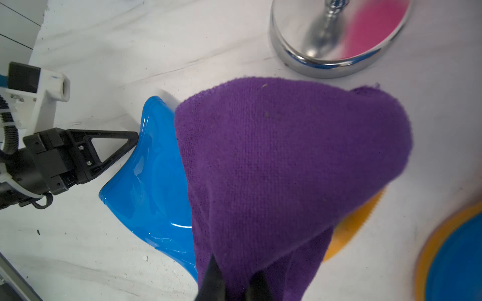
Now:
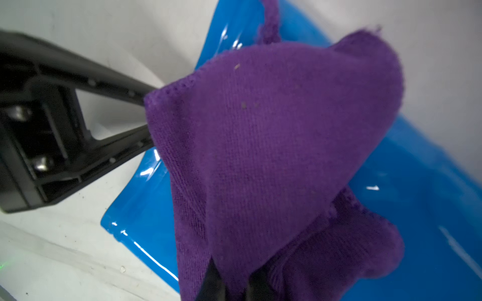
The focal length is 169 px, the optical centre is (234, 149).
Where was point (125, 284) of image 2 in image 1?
[127, 286]
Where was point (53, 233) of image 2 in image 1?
[90, 261]
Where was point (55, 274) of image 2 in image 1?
[88, 290]
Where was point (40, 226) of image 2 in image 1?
[83, 258]
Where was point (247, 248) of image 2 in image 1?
moved
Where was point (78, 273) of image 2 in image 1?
[101, 285]
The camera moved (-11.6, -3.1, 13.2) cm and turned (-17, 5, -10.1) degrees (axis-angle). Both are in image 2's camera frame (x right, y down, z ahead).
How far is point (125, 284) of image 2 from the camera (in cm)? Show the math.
Match in image 1: (127, 286)
Lens distortion: small, but non-square pixels can throw off triangulation
Estimated depth ~ 15.1 cm
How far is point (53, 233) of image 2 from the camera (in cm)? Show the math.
Match in image 1: (90, 261)
Lens distortion: small, but non-square pixels can throw off triangulation
Estimated depth ~ 15.6 cm
